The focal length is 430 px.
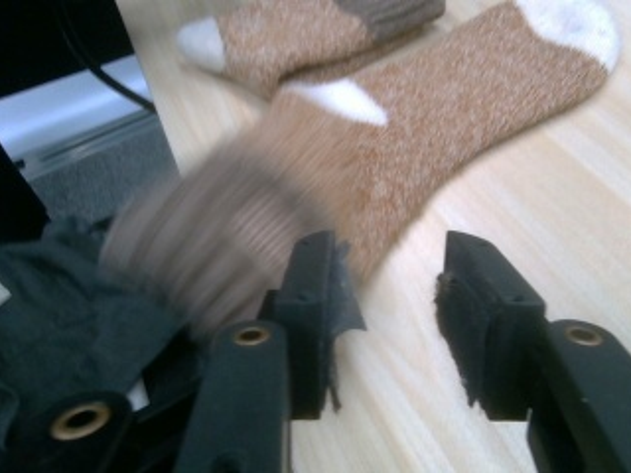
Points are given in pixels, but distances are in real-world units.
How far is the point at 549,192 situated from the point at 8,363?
32.5cm

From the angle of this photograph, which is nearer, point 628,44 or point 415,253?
point 415,253

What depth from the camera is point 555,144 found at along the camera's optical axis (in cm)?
22.8

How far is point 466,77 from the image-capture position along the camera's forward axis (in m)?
0.252

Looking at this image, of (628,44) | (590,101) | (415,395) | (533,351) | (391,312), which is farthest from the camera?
(628,44)

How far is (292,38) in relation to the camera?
278 mm

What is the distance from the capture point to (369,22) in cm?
27.9

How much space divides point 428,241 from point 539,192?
0.065 m

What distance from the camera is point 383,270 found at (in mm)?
203

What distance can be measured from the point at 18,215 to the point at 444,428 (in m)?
0.499

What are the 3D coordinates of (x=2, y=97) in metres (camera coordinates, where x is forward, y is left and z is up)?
(1.309, 0.899, 0.403)

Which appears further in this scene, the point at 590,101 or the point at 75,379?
the point at 75,379

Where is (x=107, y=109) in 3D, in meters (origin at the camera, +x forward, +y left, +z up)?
(1.324, 0.615, 0.379)

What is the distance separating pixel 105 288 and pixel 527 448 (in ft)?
0.908

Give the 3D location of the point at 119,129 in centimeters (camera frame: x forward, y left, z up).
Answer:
(132.3, 58.0, 32.1)

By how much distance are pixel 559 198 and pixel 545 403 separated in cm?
17.3

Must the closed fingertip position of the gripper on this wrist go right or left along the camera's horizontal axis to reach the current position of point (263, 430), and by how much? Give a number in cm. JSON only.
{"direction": "left", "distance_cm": 2.4}

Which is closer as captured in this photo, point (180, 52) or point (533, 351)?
point (533, 351)

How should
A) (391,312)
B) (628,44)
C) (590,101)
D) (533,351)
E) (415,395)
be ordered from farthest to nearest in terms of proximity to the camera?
(628,44) → (590,101) → (391,312) → (415,395) → (533,351)

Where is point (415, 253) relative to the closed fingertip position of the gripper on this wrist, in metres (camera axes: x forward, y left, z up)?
(0.094, -0.031, -0.002)

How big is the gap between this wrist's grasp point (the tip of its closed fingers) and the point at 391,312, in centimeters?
8.6

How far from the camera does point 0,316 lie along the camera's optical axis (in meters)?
0.285

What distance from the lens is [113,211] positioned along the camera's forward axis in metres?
1.143

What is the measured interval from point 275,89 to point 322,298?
22.3 cm

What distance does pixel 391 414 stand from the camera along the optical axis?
0.547 feet

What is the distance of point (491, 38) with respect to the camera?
0.888ft

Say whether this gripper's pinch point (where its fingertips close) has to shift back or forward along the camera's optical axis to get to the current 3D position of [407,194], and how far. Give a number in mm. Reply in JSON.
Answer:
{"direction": "forward", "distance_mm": 108}
